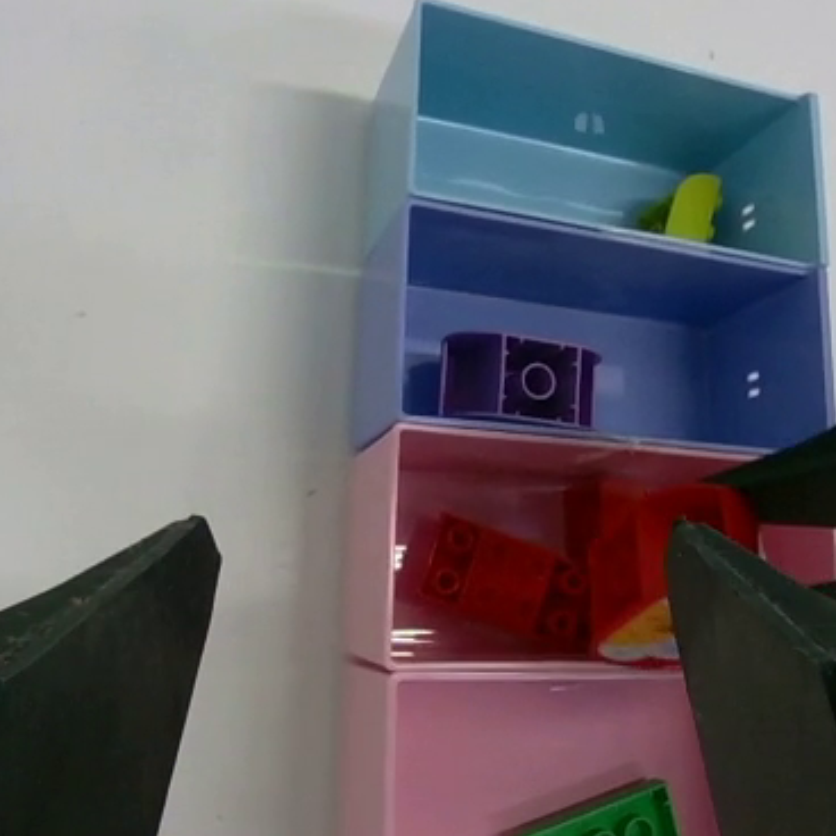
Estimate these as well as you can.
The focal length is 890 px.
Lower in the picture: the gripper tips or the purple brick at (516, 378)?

The gripper tips are lower in the picture.

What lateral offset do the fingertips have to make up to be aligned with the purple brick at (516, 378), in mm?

About 22 millimeters right.

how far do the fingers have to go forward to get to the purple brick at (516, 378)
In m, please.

About 0.138 meters along the axis.

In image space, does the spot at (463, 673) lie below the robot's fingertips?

Yes.

